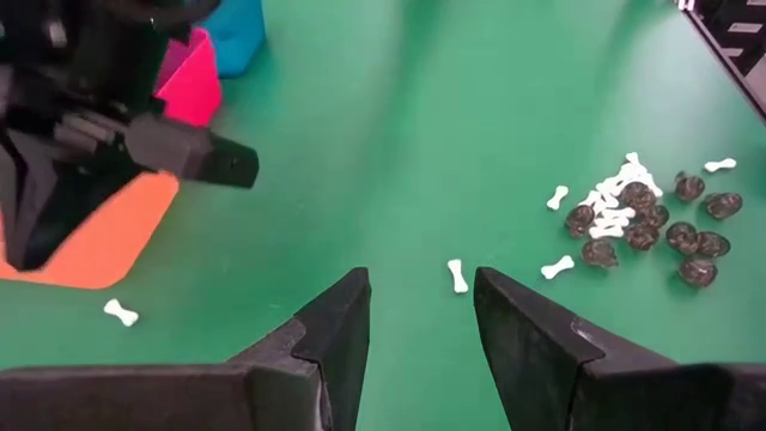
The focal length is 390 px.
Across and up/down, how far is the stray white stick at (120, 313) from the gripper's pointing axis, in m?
left 0.187; down 0.090
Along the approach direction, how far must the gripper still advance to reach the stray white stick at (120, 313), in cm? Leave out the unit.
12.0
